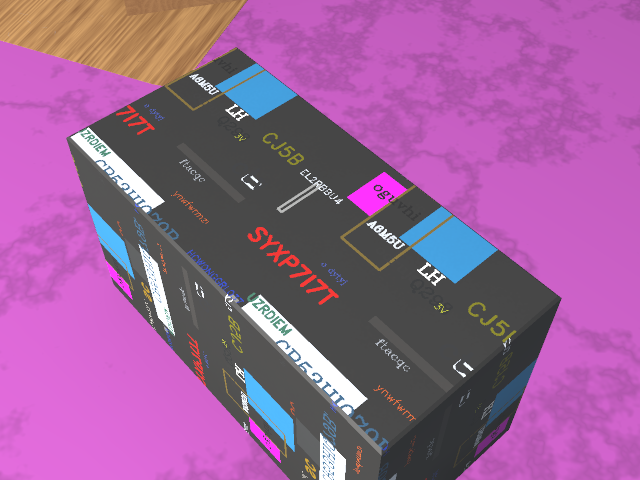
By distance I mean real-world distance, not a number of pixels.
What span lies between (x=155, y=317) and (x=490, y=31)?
0.207 m

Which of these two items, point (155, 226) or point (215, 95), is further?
point (215, 95)

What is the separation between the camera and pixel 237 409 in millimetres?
247

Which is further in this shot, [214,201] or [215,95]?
[215,95]

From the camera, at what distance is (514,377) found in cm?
21.6

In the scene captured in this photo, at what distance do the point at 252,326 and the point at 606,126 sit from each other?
0.205 meters

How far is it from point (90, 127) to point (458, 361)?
121 millimetres

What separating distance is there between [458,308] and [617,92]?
0.642 ft

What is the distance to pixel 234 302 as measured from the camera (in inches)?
7.76

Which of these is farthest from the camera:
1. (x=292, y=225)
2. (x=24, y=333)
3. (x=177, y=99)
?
(x=24, y=333)

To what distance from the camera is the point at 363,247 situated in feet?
0.680

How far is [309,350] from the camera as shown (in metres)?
0.189

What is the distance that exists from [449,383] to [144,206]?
0.090 meters

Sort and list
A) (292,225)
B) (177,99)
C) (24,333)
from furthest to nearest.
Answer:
(24,333), (177,99), (292,225)

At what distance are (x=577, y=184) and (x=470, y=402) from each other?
146mm

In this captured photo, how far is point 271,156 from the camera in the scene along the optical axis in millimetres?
227

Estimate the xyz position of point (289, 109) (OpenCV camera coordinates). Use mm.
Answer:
(-9, -37, 239)

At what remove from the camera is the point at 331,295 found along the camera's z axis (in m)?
0.198

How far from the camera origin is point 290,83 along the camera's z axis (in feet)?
1.158

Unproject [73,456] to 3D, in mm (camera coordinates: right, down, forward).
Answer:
(-73, 64, 248)

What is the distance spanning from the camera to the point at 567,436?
0.253 meters

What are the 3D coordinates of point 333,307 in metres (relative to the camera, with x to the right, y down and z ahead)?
(0.003, 0.016, 0.196)

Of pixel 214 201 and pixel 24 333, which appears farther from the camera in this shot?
pixel 24 333
